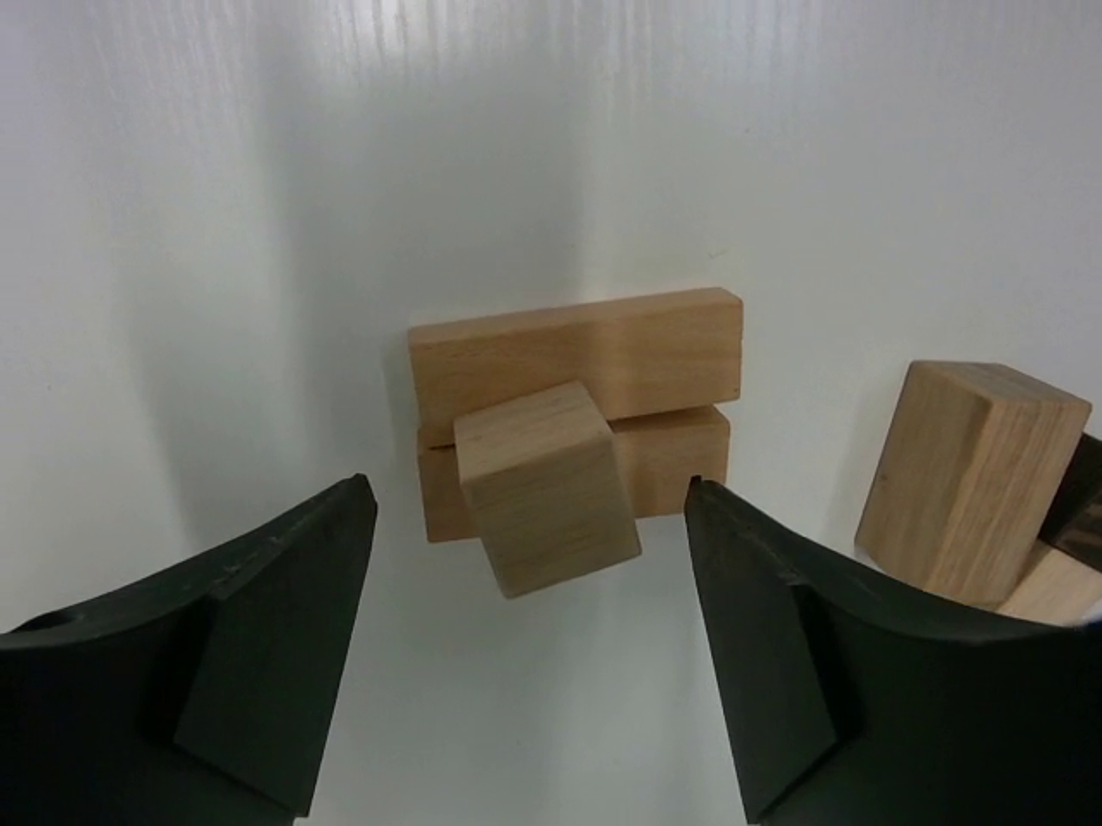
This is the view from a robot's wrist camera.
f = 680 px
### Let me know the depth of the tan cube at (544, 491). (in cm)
12.6 cm

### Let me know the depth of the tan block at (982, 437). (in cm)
15.8 cm

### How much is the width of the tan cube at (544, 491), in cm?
2.9 cm

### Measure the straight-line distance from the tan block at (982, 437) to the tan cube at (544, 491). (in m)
0.108 m

